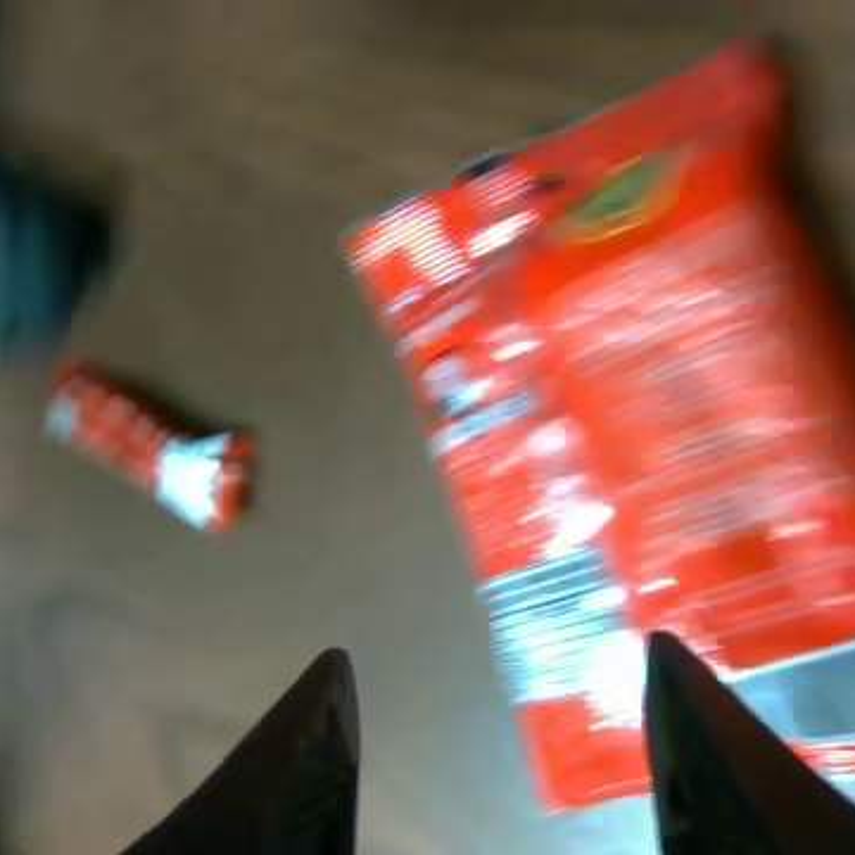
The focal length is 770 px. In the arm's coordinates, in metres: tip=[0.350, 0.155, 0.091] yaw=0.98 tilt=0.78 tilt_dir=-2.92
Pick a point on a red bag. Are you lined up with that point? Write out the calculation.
Red bag: at (670, 454)
Spot straight below the gripper: (695, 621)
Error right in the picture ≈ -0.004 m
Error up in the picture ≈ 0.033 m
Picture right, in the arm's axes = (cos(yaw), sin(yaw)) = (cos(0.98), sin(0.98)) = (0.557, 0.830)
Picture up, in the arm's axes = (-sin(yaw), cos(yaw)) = (-0.830, 0.557)
Move = error right · picture right + error up · picture up = -0.004 · (0.557, 0.830) + 0.033 · (-0.830, 0.557) = (-0.030, 0.015) m
Goal = tip + move = (0.350, 0.155) + (-0.030, 0.015) = (0.320, 0.170) m
Length of the move = √((-0.030)² + 0.015²) = 0.034 m
Lined up (within 0.02 m)? 0.034 ≥ 0.02, so no
